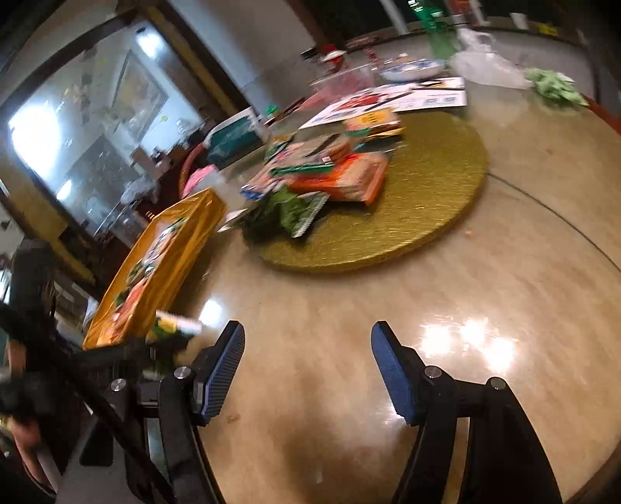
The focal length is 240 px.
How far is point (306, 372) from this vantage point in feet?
0.53

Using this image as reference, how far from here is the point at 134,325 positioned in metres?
0.20

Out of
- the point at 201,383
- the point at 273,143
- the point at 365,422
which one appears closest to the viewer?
the point at 201,383

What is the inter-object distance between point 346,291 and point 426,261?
0.07 metres

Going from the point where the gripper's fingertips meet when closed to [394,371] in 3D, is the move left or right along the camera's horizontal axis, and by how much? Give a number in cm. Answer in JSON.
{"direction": "right", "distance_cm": 3.3}

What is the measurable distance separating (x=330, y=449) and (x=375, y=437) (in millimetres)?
30

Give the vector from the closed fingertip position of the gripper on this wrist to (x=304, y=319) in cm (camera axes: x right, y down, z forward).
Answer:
(-0.4, 1.0, 6.2)

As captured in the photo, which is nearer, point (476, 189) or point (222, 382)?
point (222, 382)

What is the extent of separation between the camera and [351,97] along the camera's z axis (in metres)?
0.45

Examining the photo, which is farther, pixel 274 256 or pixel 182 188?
pixel 182 188

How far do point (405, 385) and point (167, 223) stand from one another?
1.619ft

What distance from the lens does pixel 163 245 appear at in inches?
13.84

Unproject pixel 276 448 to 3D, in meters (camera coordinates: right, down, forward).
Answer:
(-0.022, 0.131, 0.130)

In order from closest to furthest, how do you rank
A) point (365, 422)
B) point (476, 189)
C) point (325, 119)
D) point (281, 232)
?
point (365, 422)
point (476, 189)
point (281, 232)
point (325, 119)

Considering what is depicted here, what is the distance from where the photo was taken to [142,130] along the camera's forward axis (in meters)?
2.29

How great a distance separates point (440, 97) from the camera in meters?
0.27

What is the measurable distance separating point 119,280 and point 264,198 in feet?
1.19

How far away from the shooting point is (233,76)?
1.48 metres

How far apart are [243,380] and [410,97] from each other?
47.5cm

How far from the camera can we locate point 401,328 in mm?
146

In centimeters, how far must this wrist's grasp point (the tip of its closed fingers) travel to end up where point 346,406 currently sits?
6.0

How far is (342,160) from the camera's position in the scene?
0.710 ft

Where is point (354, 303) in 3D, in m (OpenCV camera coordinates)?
(0.035, 0.031, 0.177)

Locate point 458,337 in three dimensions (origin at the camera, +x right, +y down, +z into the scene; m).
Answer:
(0.093, 0.046, 0.122)

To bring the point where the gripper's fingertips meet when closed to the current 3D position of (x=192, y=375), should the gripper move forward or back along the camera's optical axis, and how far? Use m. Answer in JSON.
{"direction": "back", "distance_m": 0.056}

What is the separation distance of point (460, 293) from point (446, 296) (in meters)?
0.01
